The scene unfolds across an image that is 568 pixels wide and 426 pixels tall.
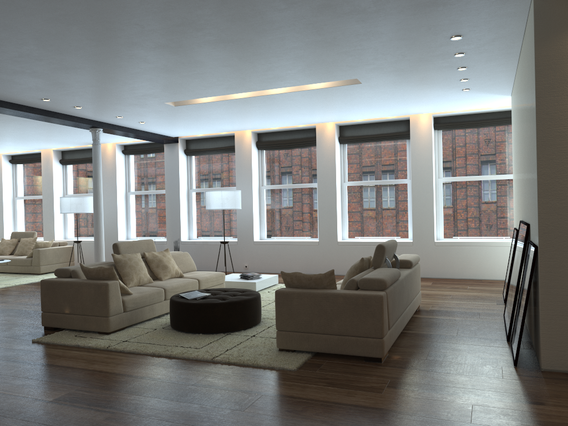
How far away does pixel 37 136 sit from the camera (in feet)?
33.9

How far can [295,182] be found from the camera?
10.4 metres

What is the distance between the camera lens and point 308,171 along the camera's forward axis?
10325 mm

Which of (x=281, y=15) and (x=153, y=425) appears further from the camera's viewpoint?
(x=281, y=15)

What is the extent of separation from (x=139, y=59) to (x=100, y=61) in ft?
1.47

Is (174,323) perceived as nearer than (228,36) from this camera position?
No

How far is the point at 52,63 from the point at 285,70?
2609 millimetres

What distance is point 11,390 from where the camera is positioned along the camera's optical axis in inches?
148

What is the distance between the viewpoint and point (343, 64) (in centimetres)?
571

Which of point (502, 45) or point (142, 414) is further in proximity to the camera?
point (502, 45)

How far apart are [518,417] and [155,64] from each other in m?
4.83

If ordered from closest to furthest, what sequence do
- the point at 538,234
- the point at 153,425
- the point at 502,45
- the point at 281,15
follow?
the point at 153,425 → the point at 538,234 → the point at 281,15 → the point at 502,45

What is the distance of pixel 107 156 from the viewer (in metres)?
11.9

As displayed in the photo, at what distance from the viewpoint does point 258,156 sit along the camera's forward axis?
1072 cm

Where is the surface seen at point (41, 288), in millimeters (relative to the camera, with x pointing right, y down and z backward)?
(-2789, 872, -5666)

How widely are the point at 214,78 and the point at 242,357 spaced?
3515mm

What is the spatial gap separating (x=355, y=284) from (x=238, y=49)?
2.66m

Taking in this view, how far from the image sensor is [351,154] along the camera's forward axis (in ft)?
32.7

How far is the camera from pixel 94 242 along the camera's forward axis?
9.01 m

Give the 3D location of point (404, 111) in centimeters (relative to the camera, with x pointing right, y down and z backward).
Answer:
(211, -178, -864)

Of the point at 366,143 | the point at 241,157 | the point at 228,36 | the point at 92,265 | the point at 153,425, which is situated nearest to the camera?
the point at 153,425

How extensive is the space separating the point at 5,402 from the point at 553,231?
14.1ft

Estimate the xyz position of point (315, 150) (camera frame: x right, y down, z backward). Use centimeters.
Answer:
(65, -131, -1026)
